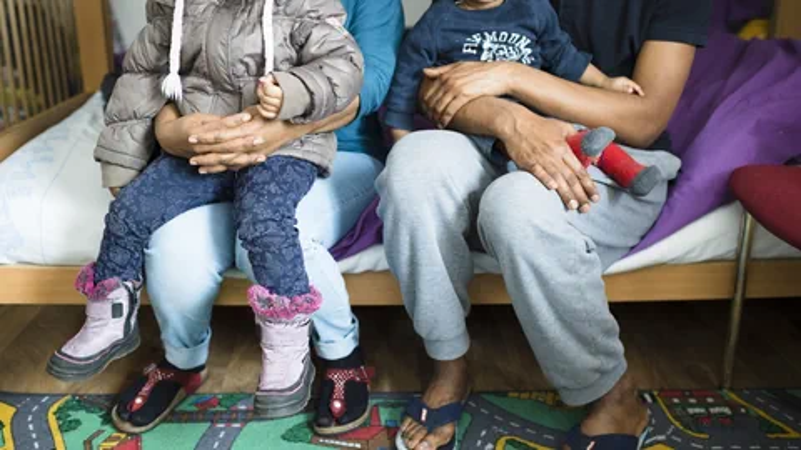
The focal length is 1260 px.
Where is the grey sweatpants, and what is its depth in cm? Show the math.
Location: (521, 245)
Edges: (381, 179), (618, 329)
Apparent size = sqrt((618 - 381)^2 + (329 - 179)^2) = 280 px
Actual size: about 45.2 cm
Distance = focal length * actual size / apparent size = 1260 * 45.2 / 280 = 203.4 cm
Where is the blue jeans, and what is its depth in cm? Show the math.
Location: (221, 250)
Edges: (154, 305), (374, 195)
Apparent size = sqrt((374 - 154)^2 + (305 - 195)^2) = 246 px
Actual size: about 41.8 cm
Distance = focal length * actual size / apparent size = 1260 * 41.8 / 246 = 214.1 cm
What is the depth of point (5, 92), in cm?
259.5
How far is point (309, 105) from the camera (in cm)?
202.0
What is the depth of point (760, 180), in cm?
206.9
